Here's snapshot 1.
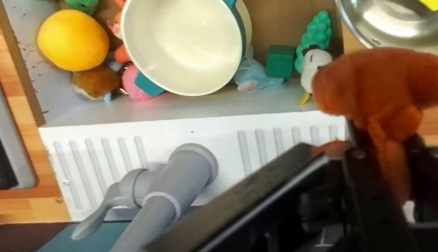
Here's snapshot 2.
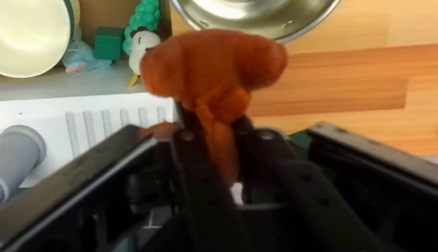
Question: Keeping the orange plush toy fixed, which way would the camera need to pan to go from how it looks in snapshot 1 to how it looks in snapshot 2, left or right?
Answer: right

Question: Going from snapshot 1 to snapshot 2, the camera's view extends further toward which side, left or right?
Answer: right

